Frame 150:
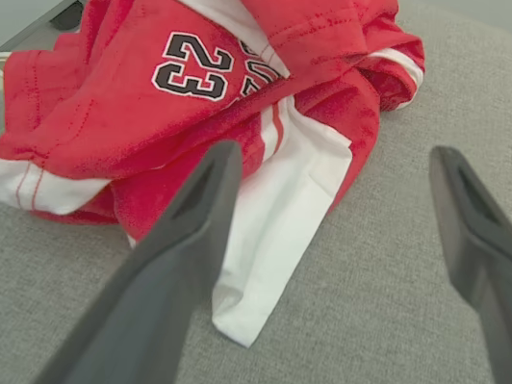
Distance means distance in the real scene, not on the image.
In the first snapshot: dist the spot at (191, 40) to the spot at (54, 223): 111 mm.
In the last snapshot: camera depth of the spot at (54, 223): 243 mm.
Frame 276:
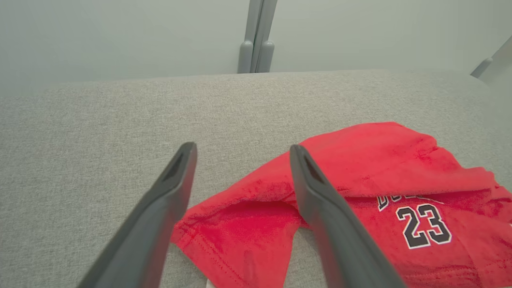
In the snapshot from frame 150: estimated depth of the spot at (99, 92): 208 mm.
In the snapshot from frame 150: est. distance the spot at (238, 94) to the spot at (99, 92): 60 mm.
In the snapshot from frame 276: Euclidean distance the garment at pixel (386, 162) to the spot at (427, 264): 83 mm.
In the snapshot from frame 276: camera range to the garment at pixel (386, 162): 219 mm.
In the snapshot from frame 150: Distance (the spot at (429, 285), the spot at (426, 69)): 180 mm.
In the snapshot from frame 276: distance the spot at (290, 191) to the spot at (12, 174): 261 mm.
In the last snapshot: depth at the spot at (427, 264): 183 mm.
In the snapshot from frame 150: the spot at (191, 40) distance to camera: 222 mm.
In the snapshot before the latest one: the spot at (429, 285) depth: 235 mm.
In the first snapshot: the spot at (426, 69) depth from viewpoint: 339 mm.
